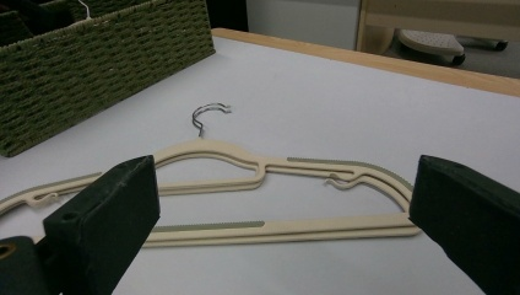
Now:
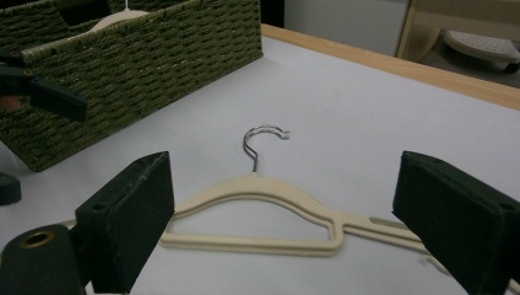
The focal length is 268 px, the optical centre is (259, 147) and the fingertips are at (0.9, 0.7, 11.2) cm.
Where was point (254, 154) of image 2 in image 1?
[200, 124]
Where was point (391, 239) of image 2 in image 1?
[303, 171]
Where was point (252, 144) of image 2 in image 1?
[199, 118]
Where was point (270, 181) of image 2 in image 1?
[210, 141]
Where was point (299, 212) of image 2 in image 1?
[233, 161]
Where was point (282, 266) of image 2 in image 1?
[216, 198]
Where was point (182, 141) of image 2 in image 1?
[141, 123]
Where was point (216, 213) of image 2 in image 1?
[167, 169]
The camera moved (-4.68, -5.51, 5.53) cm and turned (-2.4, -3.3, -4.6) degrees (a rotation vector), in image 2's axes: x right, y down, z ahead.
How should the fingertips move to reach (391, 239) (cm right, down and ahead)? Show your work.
Same point in image 1: (303, 171)
Lens distortion: small
Corrected for the turn = (303, 171) rotated by (2.4, 3.3, 4.6) degrees = (317, 164)
Parallax in y = 164 - 239 = -75 px
Pixels from centre = 164 - 147 = 17 px
Depth = (focal length · move down - pixels from centre · move ahead) / parallax = (268 · (-5.51) - 17 · 5.53) / (-75) = (-1476.68 - 94.01) / (-75) = -1570.69 / (-75) = 20.9 cm
Right of the camera = (x - centre x) · depth / focal length = (391 - 259) · 20.9 / 268 = 10.3 cm
Down from the camera = (y - centre y) · depth / focal length = (239 - 147) · 20.9 / 268 = 7.2 cm
Offset = (right, down, depth) - fingertips = (10.3, 7.2, 20.9) - (0.9, 0.7, 11.2) = (9.4, 6.5, 9.7) cm
If I closed now, would that point be between the fingertips? no
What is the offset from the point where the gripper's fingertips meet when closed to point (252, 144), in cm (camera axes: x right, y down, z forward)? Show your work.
Same point in image 1: (199, 118)
Lens distortion: small
Corrected for the turn = (199, 118) rotated by (2.4, 3.3, 4.6) degrees = (218, 103)
Parallax in y = 103 - 144 = -41 px
Pixels from centre = 103 - 147 = -44 px
Depth = (focal length · move down - pixels from centre · move ahead) / parallax = (268 · (-5.51) - (-44) · 5.53) / (-41) = (-1476.68 - (-243.32)) / (-41) = -1233.36 / (-41) = 30.1 cm
Right of the camera = (x - centre x) · depth / focal length = (252 - 259) · 30.1 / 268 = -0.8 cm
Down from the camera = (y - centre y) · depth / focal length = (144 - 147) · 30.1 / 268 = -0.3 cm
Offset = (right, down, depth) - fingertips = (-0.8, -0.3, 30.1) - (0.9, 0.7, 11.2) = (-1.7, -1.0, 18.9) cm
If I closed now, would that point be between the fingertips? no
